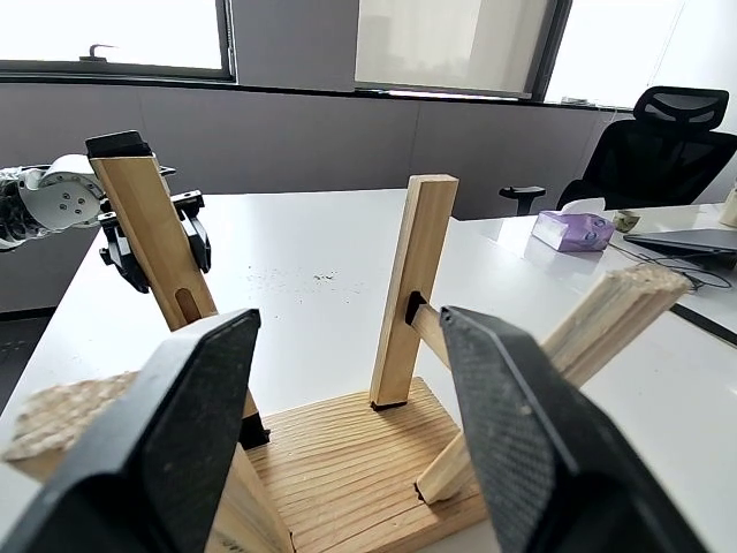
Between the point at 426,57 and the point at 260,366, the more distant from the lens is the point at 426,57.
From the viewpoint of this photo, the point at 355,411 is 326mm away.
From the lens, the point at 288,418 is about 317mm away.
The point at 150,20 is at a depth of 1107mm.
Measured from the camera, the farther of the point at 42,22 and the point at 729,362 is the point at 42,22.
